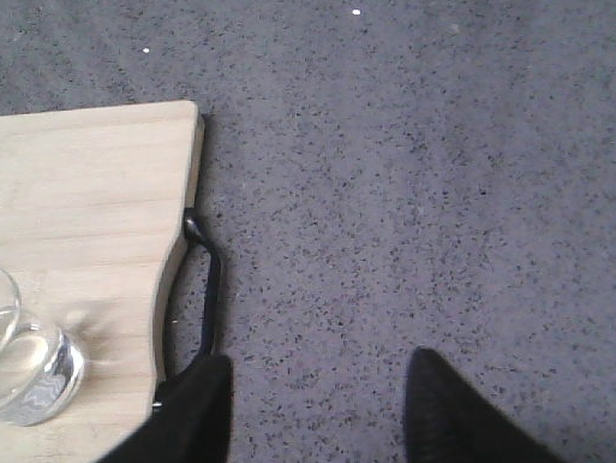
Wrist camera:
1. How far apart, point to point, are pixel 454,403 and pixel 572,180?
Options: 26.0 centimetres | 13.7 centimetres
26.0 centimetres
2. For this image, determine the depth of pixel 281,346.
Options: 17.3 centimetres | 28.1 centimetres | 10.7 centimetres
28.1 centimetres
3. What distance is pixel 356,332 from the camera at?
Options: 28.1 centimetres | 51.1 centimetres
28.1 centimetres
4. How far off is pixel 422,407 from whoever took this picture?
Options: 4.7 centimetres | 22.5 centimetres | 10.2 centimetres | 49.4 centimetres
10.2 centimetres
5. camera to pixel 454,403 distance pls
Options: 30.1 centimetres | 16.6 centimetres | 9.2 centimetres | 5.0 centimetres
9.2 centimetres
6. Where along the depth axis is pixel 65,282, counting from the camera?
Options: 49.8 centimetres | 29.7 centimetres
29.7 centimetres
7. How far is pixel 65,282 located from pixel 281,346?
Options: 11.3 centimetres | 5.4 centimetres
11.3 centimetres
8. Which is at less depth: pixel 111,90 or pixel 572,180?
Options: pixel 111,90 | pixel 572,180
pixel 572,180
